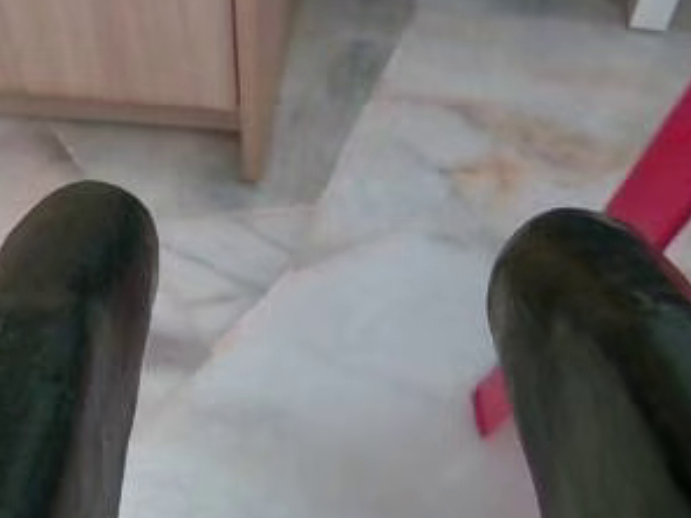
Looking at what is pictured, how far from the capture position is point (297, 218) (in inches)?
33.48

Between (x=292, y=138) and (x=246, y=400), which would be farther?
(x=292, y=138)

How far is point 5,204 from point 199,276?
19.7cm

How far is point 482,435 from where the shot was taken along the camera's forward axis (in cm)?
73.5

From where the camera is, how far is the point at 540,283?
96 millimetres

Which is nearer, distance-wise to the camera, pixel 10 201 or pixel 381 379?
pixel 381 379

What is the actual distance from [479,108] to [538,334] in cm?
86.8

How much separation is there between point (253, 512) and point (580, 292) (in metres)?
0.635

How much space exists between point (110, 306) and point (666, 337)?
45 mm

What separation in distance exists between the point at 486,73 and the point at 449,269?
0.250m

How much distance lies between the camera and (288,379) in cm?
75.6

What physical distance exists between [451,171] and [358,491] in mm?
325

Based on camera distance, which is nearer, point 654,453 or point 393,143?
point 654,453

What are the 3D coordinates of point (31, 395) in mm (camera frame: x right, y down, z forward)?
(-21, 9, 63)

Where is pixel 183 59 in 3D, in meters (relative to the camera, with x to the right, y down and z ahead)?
(-0.131, -0.161, 0.747)

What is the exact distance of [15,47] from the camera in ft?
2.468

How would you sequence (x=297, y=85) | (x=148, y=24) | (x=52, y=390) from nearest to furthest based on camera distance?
(x=52, y=390), (x=148, y=24), (x=297, y=85)

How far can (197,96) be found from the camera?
2.564 feet

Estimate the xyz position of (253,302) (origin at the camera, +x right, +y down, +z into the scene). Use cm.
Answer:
(-7.9, 3.5, 79.6)

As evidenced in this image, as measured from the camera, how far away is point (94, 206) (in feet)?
0.302

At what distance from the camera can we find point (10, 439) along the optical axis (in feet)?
0.198

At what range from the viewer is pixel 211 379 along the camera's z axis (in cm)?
75.2

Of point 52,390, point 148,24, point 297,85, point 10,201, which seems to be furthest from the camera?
point 297,85
